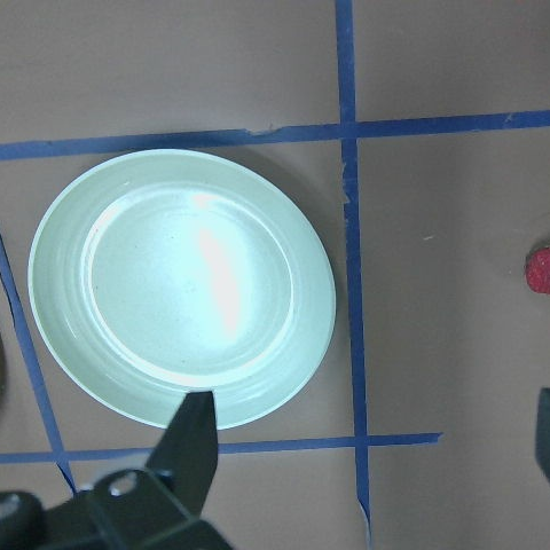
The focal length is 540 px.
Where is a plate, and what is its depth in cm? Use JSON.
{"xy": [181, 277], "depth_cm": 36.1}
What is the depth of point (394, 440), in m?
0.42
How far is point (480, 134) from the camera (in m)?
0.33
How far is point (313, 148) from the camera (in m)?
0.34
